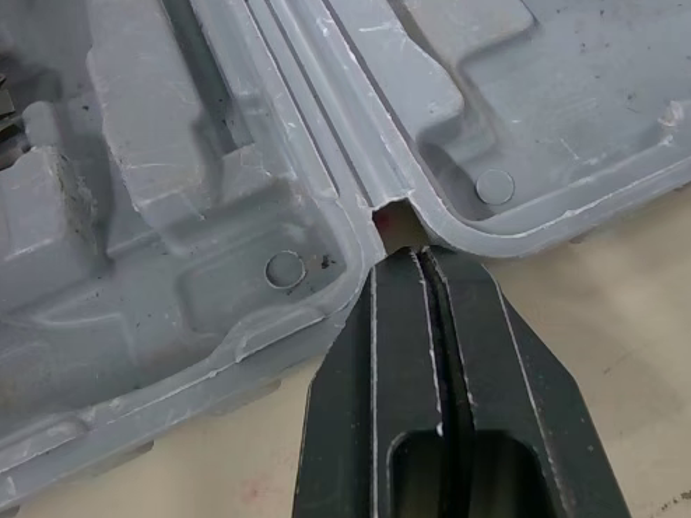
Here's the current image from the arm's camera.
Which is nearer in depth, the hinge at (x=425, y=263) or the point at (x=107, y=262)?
the hinge at (x=425, y=263)
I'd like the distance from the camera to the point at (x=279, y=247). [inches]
4 inches
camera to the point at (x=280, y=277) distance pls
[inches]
4 inches
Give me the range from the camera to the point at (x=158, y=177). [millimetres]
100 millimetres
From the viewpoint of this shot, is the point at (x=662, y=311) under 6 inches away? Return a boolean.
true
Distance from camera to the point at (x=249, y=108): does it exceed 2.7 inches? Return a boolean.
true
